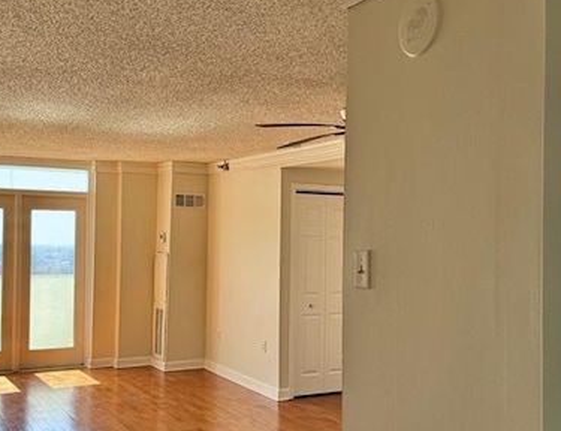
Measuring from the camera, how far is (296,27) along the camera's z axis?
285 cm

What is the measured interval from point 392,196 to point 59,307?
21.7 ft

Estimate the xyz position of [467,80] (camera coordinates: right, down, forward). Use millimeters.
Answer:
(493, -356, 1805)

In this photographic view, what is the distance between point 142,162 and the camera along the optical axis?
8.02 metres

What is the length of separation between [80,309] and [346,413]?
20.7 feet

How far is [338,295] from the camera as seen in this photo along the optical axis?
706 cm

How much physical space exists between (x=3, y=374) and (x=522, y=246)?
7.07 m

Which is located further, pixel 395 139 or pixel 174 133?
pixel 174 133

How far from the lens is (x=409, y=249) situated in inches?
77.7

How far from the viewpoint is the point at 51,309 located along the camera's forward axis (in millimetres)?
7758

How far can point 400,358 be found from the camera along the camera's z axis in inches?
78.0

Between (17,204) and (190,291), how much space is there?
227 cm

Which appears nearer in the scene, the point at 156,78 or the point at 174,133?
the point at 156,78

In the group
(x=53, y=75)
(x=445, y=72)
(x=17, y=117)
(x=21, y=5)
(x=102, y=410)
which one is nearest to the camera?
(x=445, y=72)

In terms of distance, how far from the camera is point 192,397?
21.4ft

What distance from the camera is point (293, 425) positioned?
565 centimetres

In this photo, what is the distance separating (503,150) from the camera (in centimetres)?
169

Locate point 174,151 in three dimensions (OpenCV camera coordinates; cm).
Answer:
(-112, -67, 693)

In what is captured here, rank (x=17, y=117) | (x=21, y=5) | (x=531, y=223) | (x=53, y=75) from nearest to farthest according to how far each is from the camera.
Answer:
(x=531, y=223)
(x=21, y=5)
(x=53, y=75)
(x=17, y=117)

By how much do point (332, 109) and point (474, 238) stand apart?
9.61 ft

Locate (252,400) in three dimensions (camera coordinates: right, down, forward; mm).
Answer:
(-285, 1846, 6501)

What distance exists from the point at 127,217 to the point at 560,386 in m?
6.94

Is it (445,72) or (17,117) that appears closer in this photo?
(445,72)
